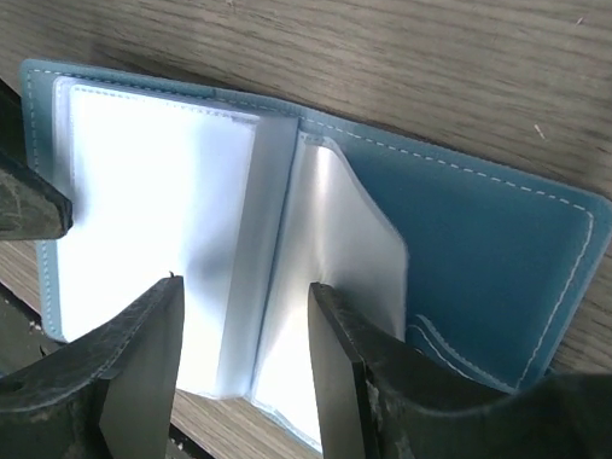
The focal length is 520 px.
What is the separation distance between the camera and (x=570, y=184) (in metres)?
0.11

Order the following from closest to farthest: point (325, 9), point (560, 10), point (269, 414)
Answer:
point (560, 10) → point (325, 9) → point (269, 414)

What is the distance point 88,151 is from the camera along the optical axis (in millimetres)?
145

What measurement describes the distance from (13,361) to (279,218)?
22.1 cm

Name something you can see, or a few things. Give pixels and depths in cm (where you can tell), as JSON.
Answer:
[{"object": "flat light-blue bifold card holder", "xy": [485, 233], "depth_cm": 12.5}, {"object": "clear plastic sleeves", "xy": [147, 197]}]

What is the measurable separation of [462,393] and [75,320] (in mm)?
139

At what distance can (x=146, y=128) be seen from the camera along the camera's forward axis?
138 mm

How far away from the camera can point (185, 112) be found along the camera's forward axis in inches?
5.28

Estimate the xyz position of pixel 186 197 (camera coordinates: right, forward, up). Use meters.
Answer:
(-0.034, 0.144, 0.009)

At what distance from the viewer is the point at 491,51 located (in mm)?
114

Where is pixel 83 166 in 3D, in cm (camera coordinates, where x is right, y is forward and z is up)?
(-6.5, 14.7, 1.9)

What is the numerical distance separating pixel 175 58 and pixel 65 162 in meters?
0.05

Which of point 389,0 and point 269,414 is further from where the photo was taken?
point 269,414

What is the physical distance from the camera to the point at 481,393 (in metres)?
0.08

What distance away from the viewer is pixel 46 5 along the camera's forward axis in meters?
0.18

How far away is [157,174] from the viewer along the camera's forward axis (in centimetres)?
14.3

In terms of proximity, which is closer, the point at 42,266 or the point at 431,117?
the point at 431,117

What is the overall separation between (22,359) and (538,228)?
0.27 m
